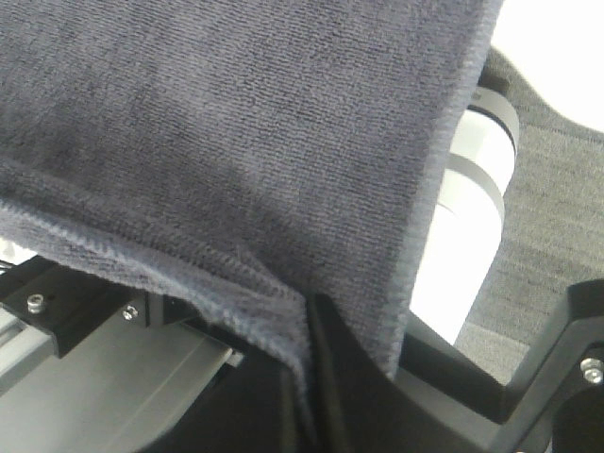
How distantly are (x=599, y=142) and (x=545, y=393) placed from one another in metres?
1.05

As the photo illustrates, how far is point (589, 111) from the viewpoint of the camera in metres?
0.20

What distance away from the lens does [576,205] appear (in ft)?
3.73

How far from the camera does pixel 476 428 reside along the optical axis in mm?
242

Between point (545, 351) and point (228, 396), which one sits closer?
point (228, 396)

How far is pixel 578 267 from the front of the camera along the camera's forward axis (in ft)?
3.96

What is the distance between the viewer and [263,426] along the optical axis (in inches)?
2.60

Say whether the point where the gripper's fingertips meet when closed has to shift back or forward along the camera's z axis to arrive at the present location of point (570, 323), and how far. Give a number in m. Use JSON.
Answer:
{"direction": "forward", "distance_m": 0.072}

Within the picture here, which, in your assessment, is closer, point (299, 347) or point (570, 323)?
point (299, 347)

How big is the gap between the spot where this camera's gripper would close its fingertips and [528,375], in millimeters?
141

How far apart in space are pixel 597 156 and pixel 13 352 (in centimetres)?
116.8

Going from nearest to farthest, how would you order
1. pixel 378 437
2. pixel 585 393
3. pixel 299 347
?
pixel 378 437
pixel 299 347
pixel 585 393

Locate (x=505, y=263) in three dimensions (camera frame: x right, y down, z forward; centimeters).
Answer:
(54.5, 14.4, 127.5)

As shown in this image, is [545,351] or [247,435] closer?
[247,435]

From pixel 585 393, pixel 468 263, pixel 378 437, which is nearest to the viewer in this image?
pixel 378 437

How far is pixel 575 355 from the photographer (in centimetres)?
19.9

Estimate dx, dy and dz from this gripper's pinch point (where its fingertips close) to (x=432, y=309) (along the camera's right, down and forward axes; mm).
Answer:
(139, 74, 385)

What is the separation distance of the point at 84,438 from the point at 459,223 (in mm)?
366

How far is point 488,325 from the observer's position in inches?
54.68

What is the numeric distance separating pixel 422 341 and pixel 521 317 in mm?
1184

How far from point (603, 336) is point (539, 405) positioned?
0.04m

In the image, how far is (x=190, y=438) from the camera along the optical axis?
63mm

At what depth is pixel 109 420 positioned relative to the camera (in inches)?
14.50

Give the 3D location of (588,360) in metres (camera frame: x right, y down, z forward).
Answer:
(0.119, 0.062, 0.198)

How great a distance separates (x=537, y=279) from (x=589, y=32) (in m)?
1.22

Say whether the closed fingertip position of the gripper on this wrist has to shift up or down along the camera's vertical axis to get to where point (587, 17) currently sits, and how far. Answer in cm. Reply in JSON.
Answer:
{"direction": "up", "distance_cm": 10.6}

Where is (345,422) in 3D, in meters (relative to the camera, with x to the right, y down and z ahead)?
(0.006, 0.030, 0.067)
